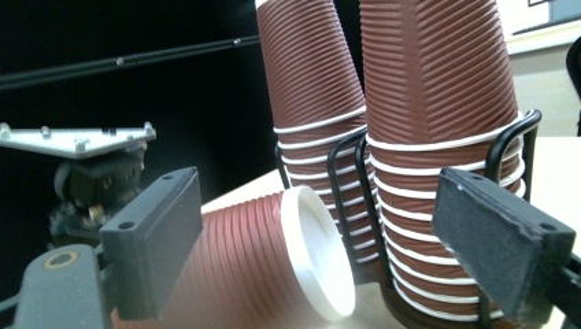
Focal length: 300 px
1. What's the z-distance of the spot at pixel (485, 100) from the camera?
14.8 cm.
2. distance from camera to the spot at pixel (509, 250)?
The camera is 6.6 cm from the spot at pixel (509, 250).
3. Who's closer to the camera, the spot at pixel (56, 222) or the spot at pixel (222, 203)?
It looks like the spot at pixel (56, 222) is nearer.
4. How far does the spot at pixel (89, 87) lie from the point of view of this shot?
Roughly 101.8 cm from the viewpoint.
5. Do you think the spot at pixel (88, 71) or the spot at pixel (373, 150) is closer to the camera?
The spot at pixel (373, 150) sits closer.
